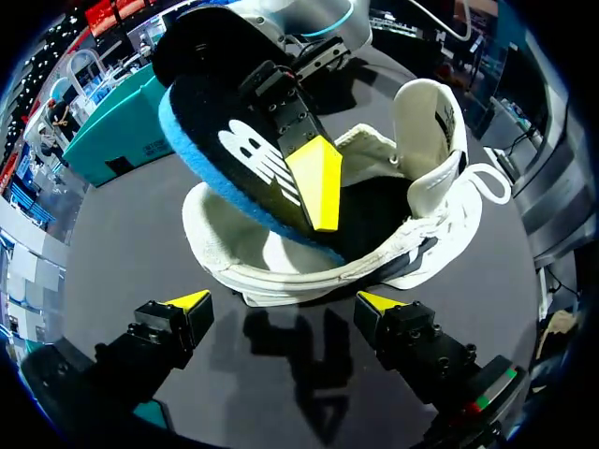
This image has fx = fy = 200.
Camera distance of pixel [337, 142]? About 4.3 in.
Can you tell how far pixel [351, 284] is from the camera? About 7.1 in.
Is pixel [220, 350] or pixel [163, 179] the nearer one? Pixel [220, 350].
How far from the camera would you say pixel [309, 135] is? About 3.3 in.
